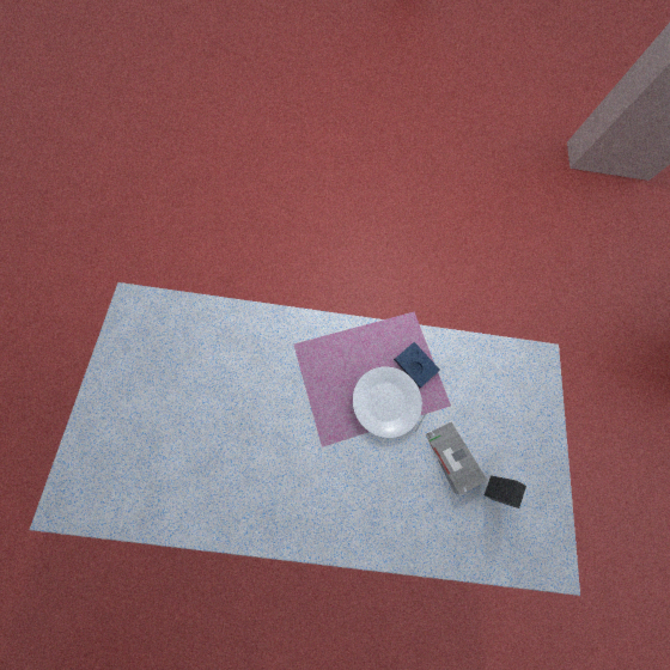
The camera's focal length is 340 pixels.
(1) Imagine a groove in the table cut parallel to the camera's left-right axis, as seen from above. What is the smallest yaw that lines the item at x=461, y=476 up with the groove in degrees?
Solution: 67°
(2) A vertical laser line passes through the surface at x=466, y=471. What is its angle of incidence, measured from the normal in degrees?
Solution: 13°
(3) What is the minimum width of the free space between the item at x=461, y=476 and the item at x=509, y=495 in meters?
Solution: 0.02 m
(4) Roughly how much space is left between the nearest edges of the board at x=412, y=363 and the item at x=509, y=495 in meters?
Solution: 0.25 m
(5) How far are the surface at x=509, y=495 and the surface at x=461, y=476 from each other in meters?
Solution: 0.10 m
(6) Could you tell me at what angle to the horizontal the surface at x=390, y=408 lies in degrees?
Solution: 0°
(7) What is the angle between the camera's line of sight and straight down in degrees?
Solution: 18°
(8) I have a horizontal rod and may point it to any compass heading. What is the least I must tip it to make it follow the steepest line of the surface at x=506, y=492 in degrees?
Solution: 89°
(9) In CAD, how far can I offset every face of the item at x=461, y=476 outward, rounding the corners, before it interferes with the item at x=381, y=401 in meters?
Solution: 0.04 m
